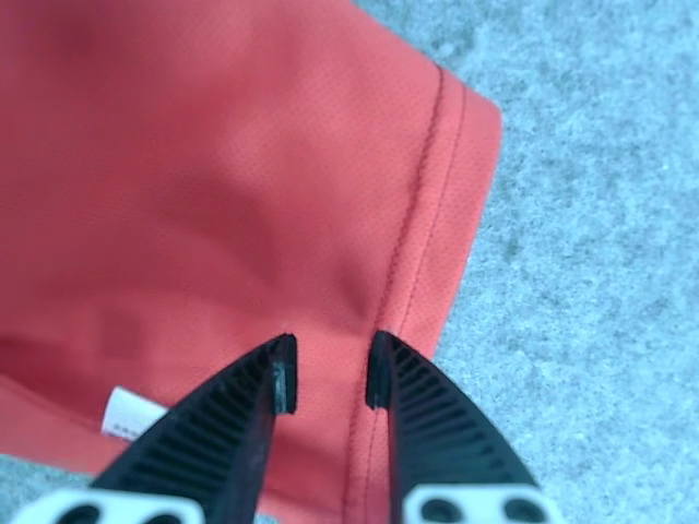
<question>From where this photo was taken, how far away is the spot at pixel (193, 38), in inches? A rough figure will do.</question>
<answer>5</answer>
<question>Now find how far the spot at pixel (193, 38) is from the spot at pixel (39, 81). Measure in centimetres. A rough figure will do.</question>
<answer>4</answer>
